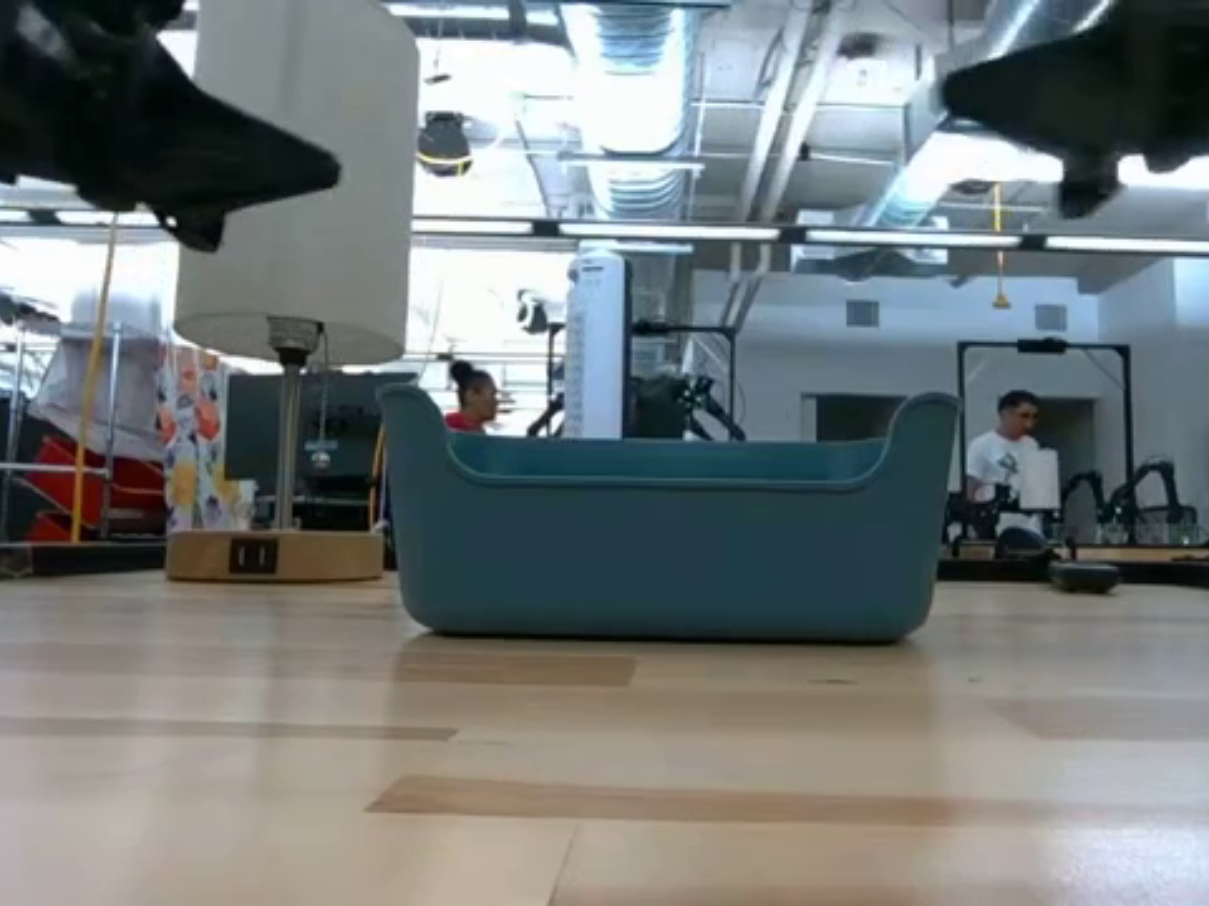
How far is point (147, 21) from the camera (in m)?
0.366
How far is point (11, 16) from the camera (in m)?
0.257
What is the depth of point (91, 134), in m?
0.323
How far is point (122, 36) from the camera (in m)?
0.356
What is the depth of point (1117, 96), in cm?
31.4
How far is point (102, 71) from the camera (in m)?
0.310
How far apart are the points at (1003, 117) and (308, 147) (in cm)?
29.0
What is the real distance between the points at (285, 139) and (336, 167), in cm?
2.3
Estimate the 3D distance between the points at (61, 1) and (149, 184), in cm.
7.6
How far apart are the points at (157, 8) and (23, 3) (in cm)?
12.6
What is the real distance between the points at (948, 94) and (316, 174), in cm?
26.8
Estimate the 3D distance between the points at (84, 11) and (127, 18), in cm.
2.5
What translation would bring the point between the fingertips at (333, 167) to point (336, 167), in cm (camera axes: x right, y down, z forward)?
0.0, -0.1, 0.2
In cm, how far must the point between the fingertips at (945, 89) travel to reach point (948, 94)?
0.6
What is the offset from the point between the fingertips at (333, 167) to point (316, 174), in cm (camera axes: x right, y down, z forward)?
-0.4, 0.6, -0.8
